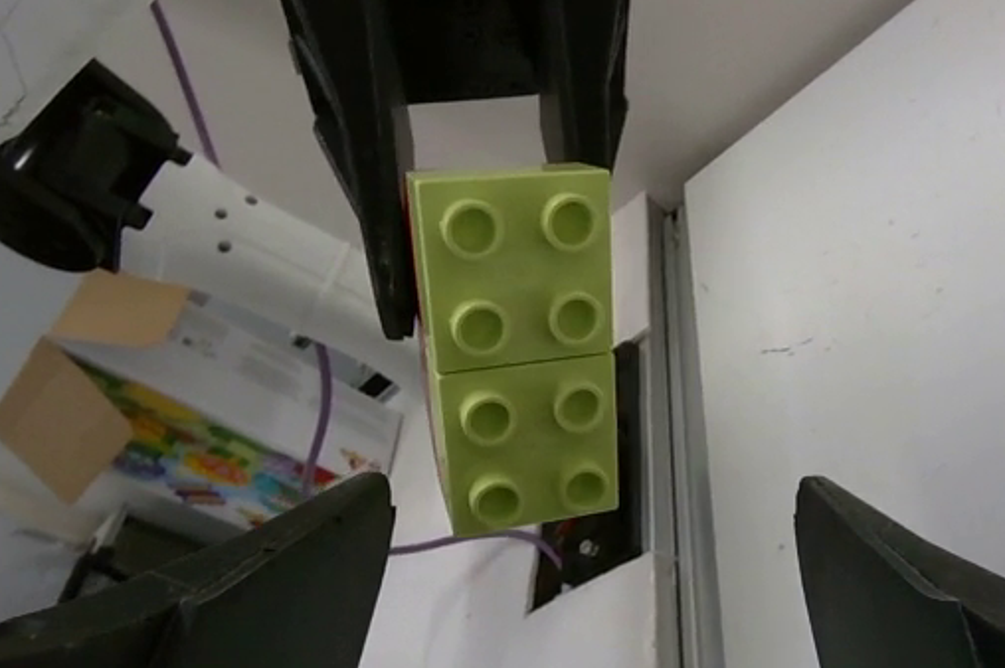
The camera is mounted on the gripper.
(1) Tell me if the small yellow-green plastic brick at x=513, y=246 would slide into a 6 centimeters opening without touching the sides. (yes/no)
Solution: Yes
(2) Please report the distance between the lens and the small yellow-green plastic brick at x=513, y=246. Measure in cm.
Solution: 12.6 centimeters
